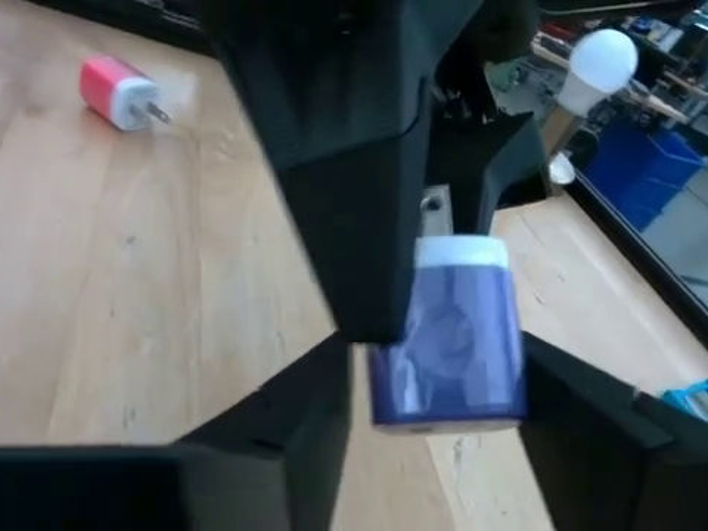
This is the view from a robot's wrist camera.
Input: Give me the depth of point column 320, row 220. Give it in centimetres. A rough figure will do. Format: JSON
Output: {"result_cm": 9}
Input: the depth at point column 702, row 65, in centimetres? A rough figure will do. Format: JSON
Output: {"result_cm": 393}
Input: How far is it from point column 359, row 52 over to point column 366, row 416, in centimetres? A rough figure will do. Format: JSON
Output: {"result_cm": 16}
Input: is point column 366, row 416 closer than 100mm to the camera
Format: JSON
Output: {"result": false}
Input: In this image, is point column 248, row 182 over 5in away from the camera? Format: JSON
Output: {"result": true}
